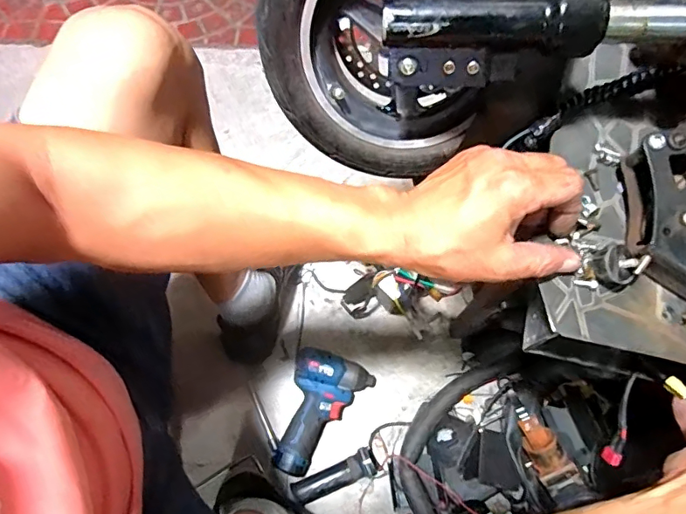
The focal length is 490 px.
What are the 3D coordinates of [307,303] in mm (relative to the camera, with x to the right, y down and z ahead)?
(-61, 80, 830)

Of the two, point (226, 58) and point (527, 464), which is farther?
point (226, 58)

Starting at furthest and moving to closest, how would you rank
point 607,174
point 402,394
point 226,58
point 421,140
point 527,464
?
point 226,58 > point 402,394 > point 527,464 > point 421,140 > point 607,174

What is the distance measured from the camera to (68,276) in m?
0.460

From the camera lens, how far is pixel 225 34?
3.355 feet

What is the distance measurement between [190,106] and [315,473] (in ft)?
1.834

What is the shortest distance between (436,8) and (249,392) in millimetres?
645

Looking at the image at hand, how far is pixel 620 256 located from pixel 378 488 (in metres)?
0.568

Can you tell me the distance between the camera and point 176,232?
0.318 metres

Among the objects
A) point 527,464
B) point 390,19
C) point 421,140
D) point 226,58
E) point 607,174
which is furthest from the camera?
point 226,58

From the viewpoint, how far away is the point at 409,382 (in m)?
0.792

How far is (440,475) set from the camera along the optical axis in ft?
2.386

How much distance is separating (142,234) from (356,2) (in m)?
0.252

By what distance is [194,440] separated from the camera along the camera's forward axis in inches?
30.26

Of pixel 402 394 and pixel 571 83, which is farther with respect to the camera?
pixel 402 394

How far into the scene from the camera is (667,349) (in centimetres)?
34.8

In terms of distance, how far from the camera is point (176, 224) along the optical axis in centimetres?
31.6

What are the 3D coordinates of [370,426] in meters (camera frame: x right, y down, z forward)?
(0.043, 0.270, 0.769)

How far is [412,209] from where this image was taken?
35.0cm

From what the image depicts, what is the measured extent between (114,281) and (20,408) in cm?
22.2

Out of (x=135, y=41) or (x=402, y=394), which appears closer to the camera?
(x=135, y=41)

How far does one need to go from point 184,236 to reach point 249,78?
0.750m

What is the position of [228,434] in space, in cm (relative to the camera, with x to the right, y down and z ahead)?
(-18.3, 28.5, 77.3)
